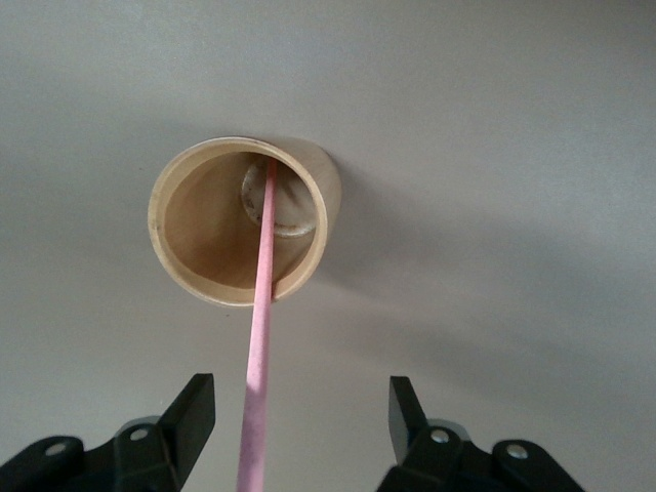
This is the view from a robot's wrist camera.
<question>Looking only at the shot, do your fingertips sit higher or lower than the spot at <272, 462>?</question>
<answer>higher</answer>
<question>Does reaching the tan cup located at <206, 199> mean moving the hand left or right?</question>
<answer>left</answer>
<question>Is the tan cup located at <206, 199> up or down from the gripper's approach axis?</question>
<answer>up</answer>
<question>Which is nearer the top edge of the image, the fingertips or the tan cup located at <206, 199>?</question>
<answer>the tan cup located at <206, 199></answer>
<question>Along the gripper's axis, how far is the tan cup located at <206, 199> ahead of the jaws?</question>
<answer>7.3 cm</answer>
